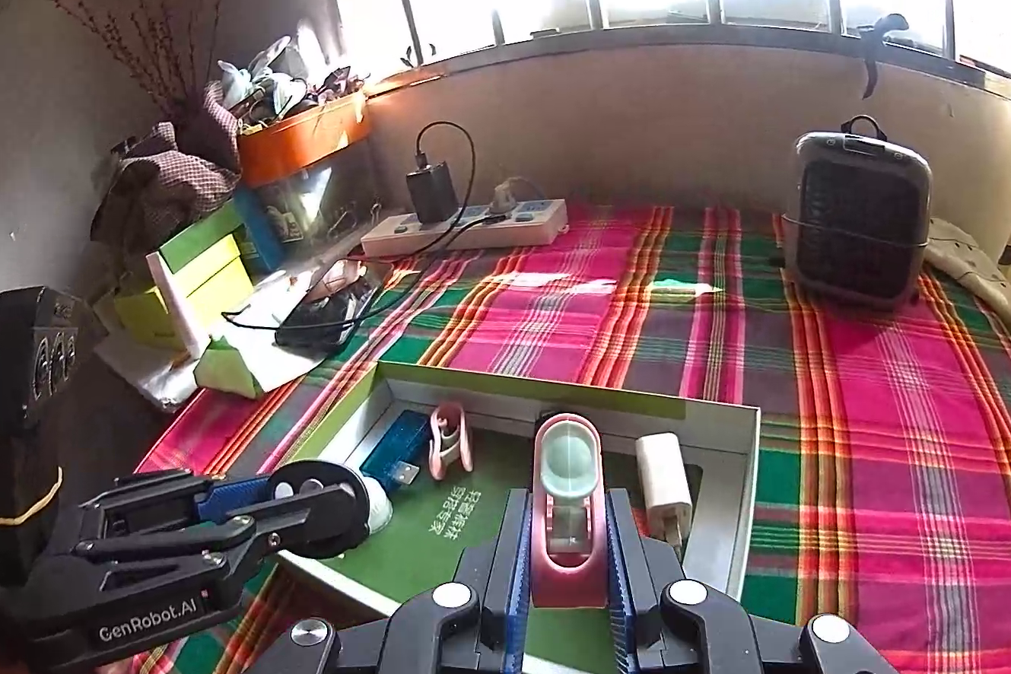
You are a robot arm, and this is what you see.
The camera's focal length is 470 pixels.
Moving the bright plaid cloth at pixel (x=917, y=499) over to the pink clip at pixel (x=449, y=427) requires a horizontal shift in the frame to the left.
Considering only the image's vertical axis, the way the pink clip lies from the box at pixel (x=402, y=561) is up.
For the pink nail clipper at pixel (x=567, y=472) to get to the bright plaid cloth at pixel (x=917, y=499), it must be dragged across the image to the right.
the pink nail clipper is the destination; in depth from the camera, the pink clip goes closer
Moving the box at pixel (x=402, y=561) over to the bright plaid cloth at pixel (x=917, y=499) requires a horizontal shift in the frame to the right.
